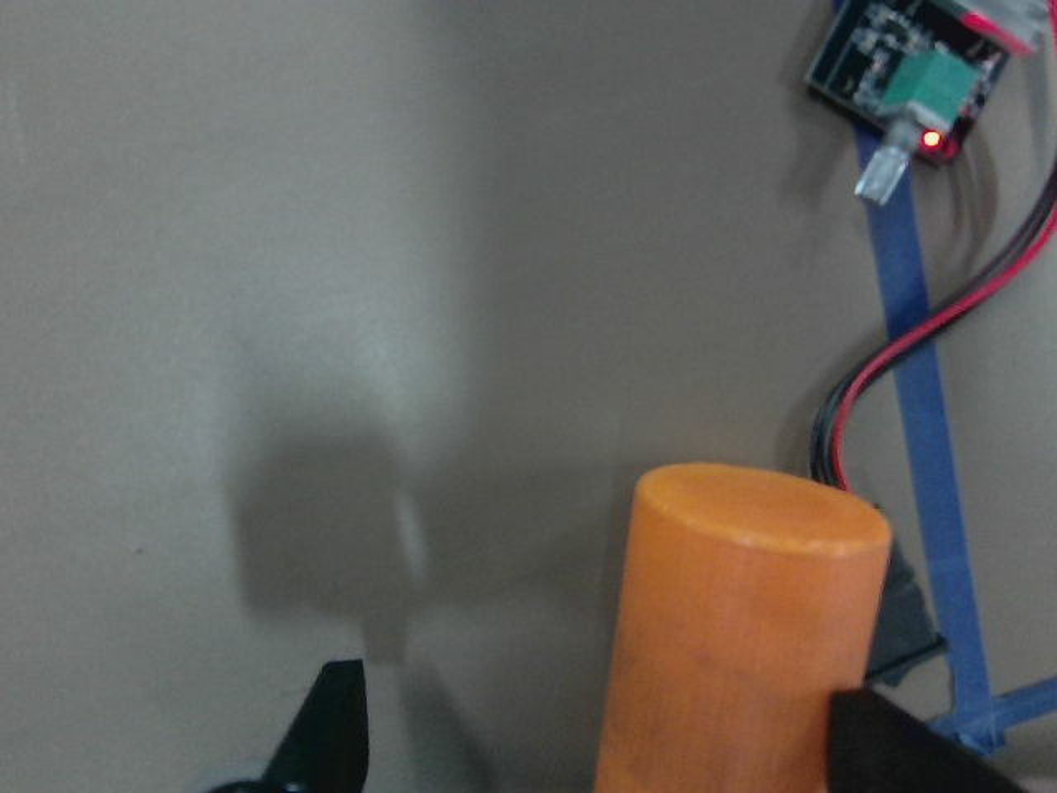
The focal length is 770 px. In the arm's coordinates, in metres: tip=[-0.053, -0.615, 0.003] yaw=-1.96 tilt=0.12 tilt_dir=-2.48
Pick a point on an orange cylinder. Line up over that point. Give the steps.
Orange cylinder: at (753, 569)
Spot straight below the gripper: (592, 674)
Error right in the picture ~ 0.020 m
Error up in the picture ~ 0.036 m
Picture right, in the arm's axes = (cos(yaw), sin(yaw)) = (cos(-1.96), sin(-1.96)) = (-0.379, -0.925)
Picture up, in the arm's axes = (-sin(yaw), cos(yaw)) = (0.925, -0.379)
Move = error right * picture right + error up * picture up = 0.020 * (-0.379, -0.925) + 0.036 * (0.925, -0.379) = (0.026, -0.032) m
Goal = tip + move = (-0.053, -0.615) + (0.026, -0.032) = (-0.027, -0.647) m
Distance to move = sqrt(0.026**2 + (-0.032)**2) = 0.041 m
Lined up before the move (within 0.02 m)? 0.041 >= 0.02, so no
